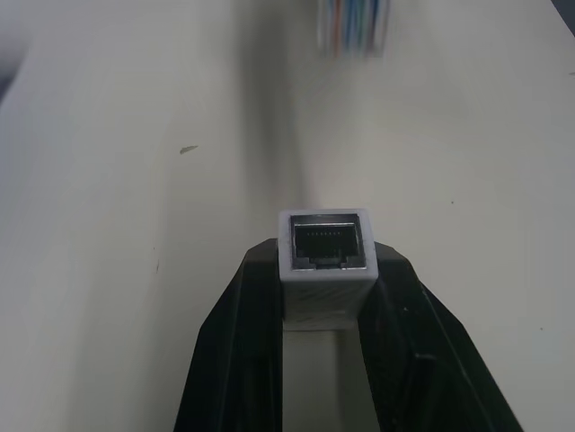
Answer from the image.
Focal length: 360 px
Input: The surface at (190, 196): more than 290 millimeters from the lens or not? Answer yes or no.
Output: no
Input: Looking at this photo, what's the depth of the white coupler?
Output: approx. 73 millimeters
Input: Which is further into the scene, the surface at (201, 342) or the surface at (116, 271)?
Output: the surface at (116, 271)
